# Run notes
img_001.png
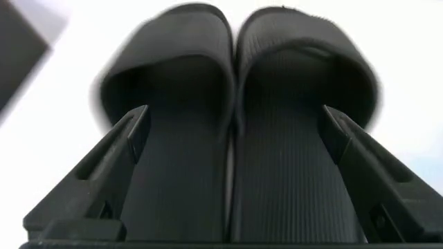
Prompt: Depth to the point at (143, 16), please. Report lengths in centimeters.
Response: 27.5 cm, roughly.

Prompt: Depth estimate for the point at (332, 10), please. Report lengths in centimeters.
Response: Looks like 25.3 cm.

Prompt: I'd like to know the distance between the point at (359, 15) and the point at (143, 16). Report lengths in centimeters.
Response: 24.9 cm or so.

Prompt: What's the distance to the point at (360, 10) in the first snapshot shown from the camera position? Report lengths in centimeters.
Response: Estimated at 24.9 cm.

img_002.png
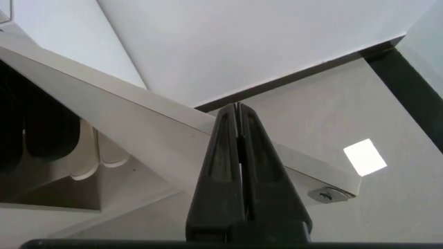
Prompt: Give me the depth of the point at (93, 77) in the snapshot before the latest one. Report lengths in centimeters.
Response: 26.1 cm.

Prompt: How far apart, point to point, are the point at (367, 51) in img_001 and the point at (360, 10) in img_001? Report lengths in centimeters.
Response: Roughly 5.5 cm.

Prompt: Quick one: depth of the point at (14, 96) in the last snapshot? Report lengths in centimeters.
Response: It's roughly 37.1 cm from the lens.

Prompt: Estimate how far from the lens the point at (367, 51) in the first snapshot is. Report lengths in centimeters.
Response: Its depth is about 23.2 cm.

